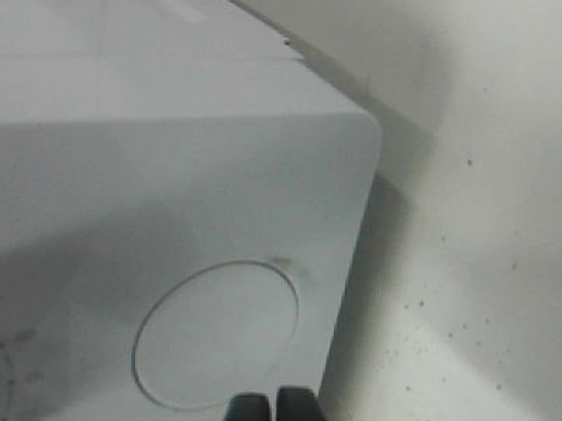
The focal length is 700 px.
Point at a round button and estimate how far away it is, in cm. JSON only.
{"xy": [217, 335], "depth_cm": 13.4}
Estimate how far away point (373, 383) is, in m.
0.169
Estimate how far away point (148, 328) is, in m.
0.125
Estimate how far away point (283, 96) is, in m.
0.126
